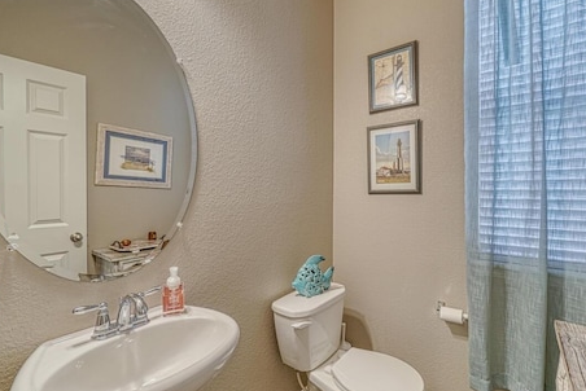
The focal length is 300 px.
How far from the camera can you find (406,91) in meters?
1.61

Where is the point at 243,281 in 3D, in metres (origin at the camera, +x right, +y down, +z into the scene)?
(-0.22, 0.40, 1.42)

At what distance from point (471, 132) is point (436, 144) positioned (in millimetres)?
196

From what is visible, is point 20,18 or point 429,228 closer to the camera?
point 20,18

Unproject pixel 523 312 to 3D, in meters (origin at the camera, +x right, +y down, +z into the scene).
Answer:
(1.02, 0.52, 1.24)

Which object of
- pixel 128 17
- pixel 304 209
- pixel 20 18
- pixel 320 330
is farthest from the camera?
pixel 304 209

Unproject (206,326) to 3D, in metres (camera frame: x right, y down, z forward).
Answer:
(-0.29, 0.46, 1.09)

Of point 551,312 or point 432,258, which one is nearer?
point 551,312

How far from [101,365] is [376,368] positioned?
43.1 inches

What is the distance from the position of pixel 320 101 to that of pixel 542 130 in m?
1.16

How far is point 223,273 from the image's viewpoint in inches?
52.7

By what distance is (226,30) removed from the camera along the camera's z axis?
134 cm

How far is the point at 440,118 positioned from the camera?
4.97ft

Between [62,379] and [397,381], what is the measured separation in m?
1.18

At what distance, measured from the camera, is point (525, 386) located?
1.24 meters

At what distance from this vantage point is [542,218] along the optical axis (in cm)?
118

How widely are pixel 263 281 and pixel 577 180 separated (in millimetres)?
1451

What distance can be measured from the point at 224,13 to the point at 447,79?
1.14 meters

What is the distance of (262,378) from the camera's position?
1515 millimetres

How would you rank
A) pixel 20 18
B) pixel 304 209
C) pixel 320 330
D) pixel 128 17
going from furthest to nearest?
pixel 304 209, pixel 320 330, pixel 128 17, pixel 20 18

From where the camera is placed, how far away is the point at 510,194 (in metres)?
1.27

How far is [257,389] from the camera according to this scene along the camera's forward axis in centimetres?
149

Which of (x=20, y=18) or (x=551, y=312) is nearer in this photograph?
(x=20, y=18)
